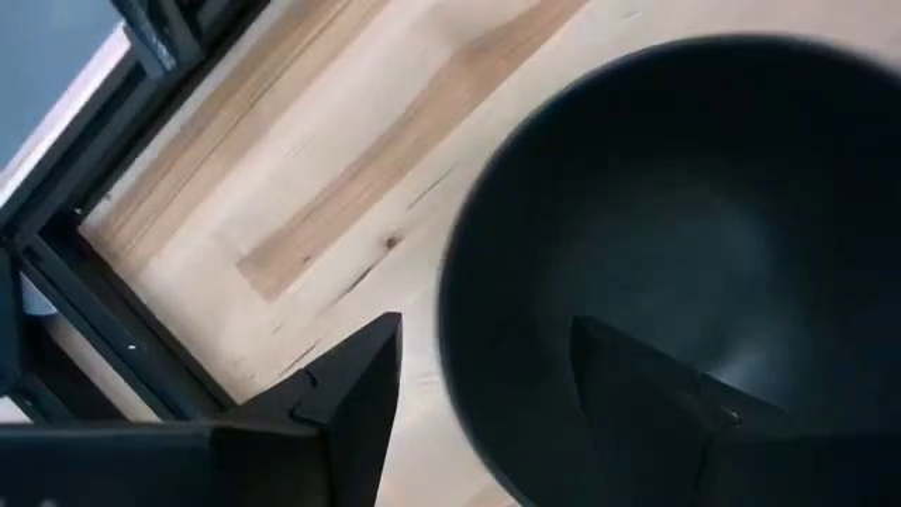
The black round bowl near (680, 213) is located 10.8 centimeters from the end effector's fingertips.
